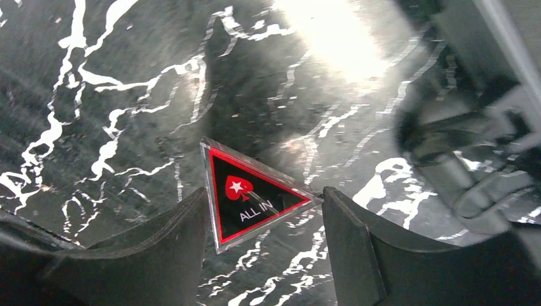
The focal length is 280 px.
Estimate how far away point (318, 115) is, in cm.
17.7
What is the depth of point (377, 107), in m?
0.176
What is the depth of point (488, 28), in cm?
11.1
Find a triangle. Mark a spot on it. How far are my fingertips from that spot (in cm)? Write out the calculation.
Where the fingertips would meet: pixel (267, 191), depth ≈ 14.9 cm
Triangle: pixel (256, 197), depth ≈ 14.6 cm
Forward = object depth - fingertip depth = 14.6 - 14.9 = -0.3 cm
Right of the fingertips ≈ -0.6 cm
Down from the fingertips ≈ 0.3 cm
Distance = sqrt(forward^2 + right^2 + down^2) = sqrt((-0.3)^2 + (-0.6)^2 + 0.3^2) = 0.7 cm
